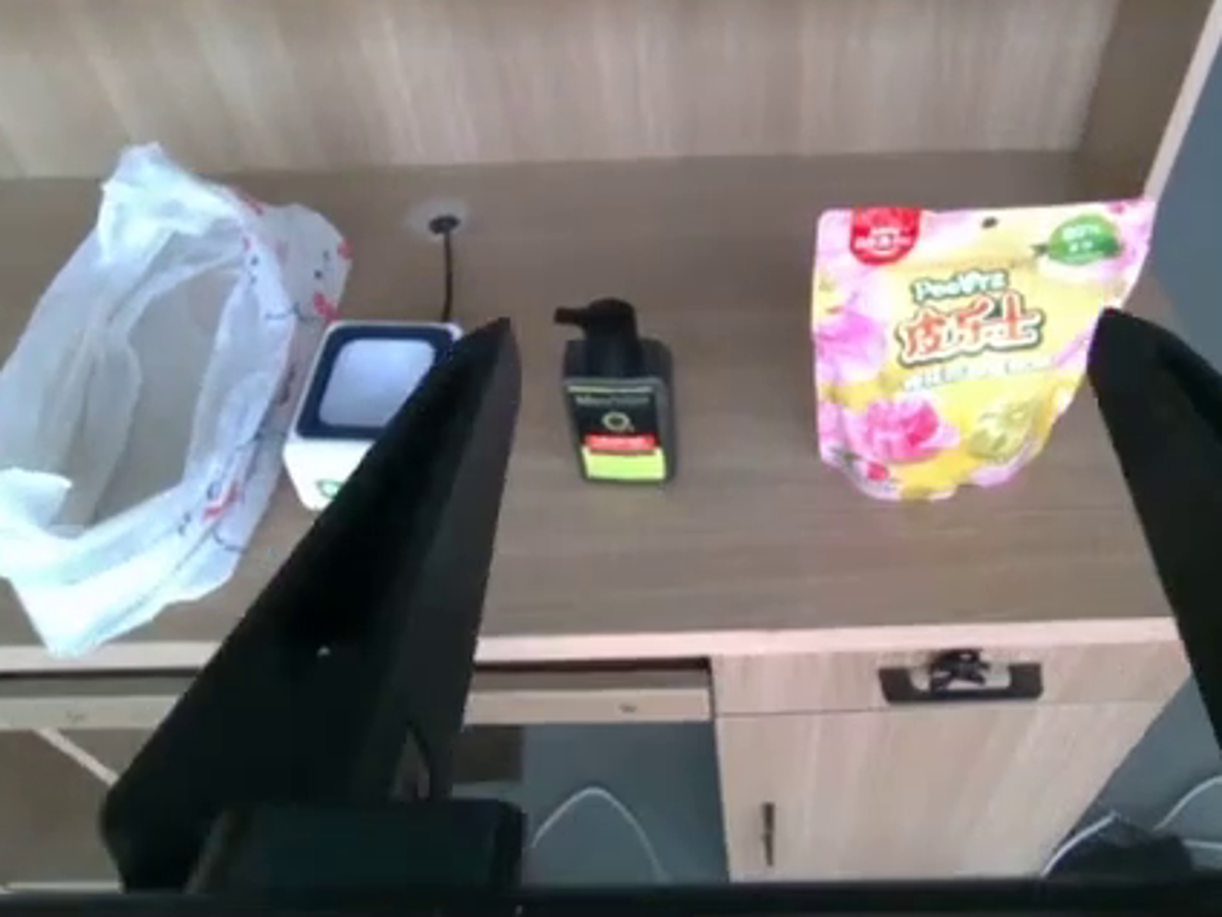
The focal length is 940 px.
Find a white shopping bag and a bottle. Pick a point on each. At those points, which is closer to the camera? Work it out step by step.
White shopping bag: pixel (131, 428), depth: about 63.9 cm
Bottle: pixel (618, 364), depth: about 53.6 cm
Comparison: 53.6 < 63.9
Answer: bottle
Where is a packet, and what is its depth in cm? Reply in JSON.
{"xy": [964, 295], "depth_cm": 50.0}
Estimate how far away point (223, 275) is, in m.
0.700
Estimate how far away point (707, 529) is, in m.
0.591
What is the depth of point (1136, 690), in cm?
65.6
